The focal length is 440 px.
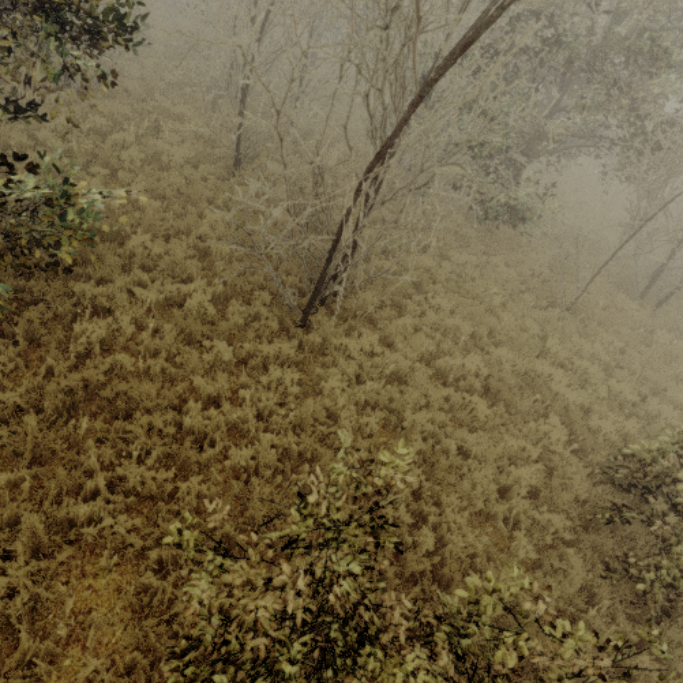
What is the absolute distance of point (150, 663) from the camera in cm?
435

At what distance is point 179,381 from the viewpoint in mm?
6473

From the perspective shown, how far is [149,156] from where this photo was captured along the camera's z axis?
10.3 meters

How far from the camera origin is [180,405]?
6.38 meters

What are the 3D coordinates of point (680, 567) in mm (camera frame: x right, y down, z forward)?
(4032, 2664, 5546)

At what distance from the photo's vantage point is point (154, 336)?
7.09 meters

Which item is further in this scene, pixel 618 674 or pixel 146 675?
pixel 618 674

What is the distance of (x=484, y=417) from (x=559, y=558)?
2.18 meters

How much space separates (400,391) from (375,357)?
2.85 feet

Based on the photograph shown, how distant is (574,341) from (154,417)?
947 centimetres

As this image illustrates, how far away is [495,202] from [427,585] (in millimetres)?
9580

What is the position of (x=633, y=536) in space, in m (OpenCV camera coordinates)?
(4.39, 2.91, 6.98)

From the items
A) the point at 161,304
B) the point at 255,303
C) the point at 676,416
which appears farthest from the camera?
the point at 676,416

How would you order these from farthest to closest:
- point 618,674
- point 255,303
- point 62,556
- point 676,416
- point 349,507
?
point 676,416 > point 255,303 > point 618,674 > point 62,556 > point 349,507

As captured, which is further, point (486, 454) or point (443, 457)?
point (486, 454)

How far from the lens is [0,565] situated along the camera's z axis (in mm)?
4221

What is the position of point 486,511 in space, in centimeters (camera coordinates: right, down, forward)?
(210, 246, 667)

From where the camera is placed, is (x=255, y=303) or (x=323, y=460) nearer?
(x=323, y=460)

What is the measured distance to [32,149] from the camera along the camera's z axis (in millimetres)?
9280

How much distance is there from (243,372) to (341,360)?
178 cm

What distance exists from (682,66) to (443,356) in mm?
11419

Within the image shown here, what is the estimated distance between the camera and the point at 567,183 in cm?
2291

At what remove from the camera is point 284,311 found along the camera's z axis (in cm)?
805
